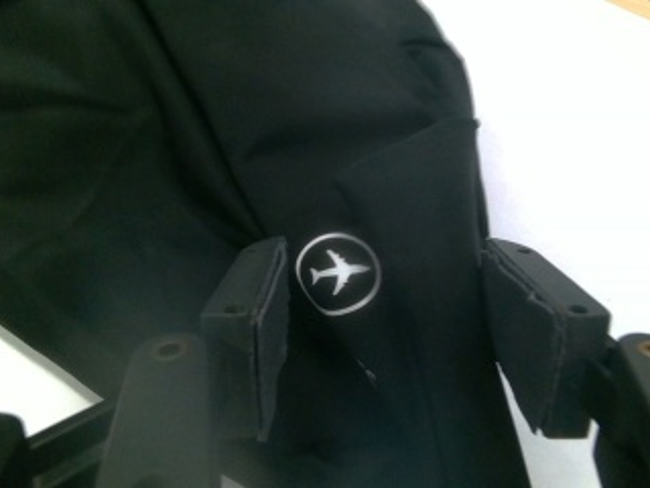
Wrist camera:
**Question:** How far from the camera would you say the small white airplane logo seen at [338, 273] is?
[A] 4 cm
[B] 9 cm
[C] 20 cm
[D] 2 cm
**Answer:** B

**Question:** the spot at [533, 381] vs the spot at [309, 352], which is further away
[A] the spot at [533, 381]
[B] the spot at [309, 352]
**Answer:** B

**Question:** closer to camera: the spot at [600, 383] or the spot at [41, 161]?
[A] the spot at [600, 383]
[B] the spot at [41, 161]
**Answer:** A

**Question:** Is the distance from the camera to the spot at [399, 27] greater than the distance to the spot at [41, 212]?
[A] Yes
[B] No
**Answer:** A

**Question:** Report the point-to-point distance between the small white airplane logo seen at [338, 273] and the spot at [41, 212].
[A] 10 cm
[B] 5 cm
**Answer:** A

